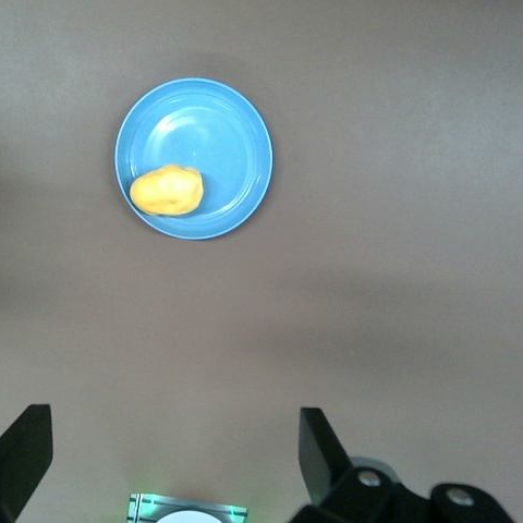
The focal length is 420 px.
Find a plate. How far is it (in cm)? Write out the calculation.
Position in the image: (191, 122)
Edges: (193, 78), (193, 239)
Size in pixels = 239 − 78 = 161 px
Real size ≈ 20.0 cm
Depth = focal length × real size / size in pixels = 420 × 20.0 / 161 = 52.2 cm
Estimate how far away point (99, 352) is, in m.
0.62
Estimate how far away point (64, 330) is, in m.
0.61
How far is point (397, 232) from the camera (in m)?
0.58
